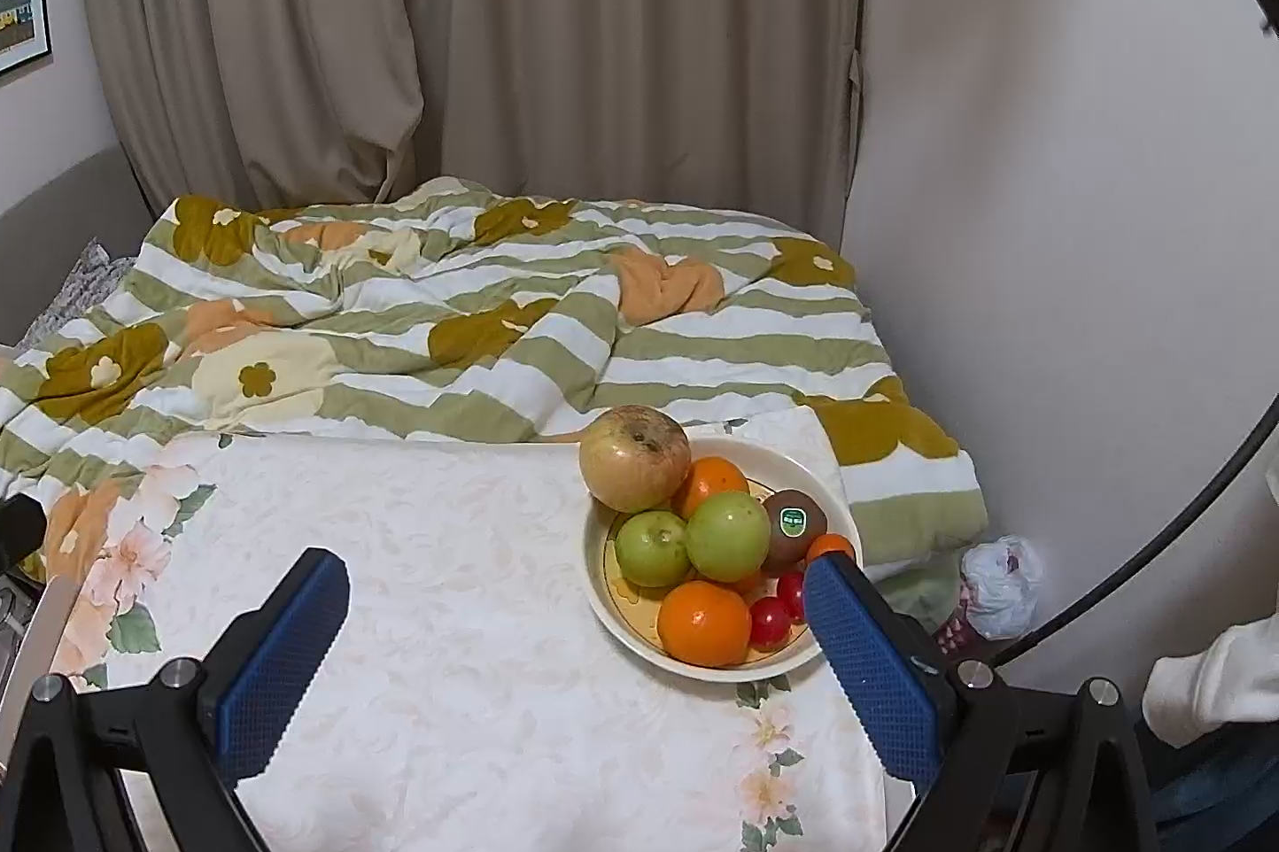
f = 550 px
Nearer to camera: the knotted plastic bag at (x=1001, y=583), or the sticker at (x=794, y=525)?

sticker

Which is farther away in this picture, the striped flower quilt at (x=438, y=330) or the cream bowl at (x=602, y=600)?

striped flower quilt

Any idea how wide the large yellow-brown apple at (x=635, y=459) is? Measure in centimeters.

7.2

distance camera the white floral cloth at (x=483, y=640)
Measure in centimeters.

33.2

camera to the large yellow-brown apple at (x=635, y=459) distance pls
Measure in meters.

0.330

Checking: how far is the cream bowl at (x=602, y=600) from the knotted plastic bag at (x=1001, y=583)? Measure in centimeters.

67.0

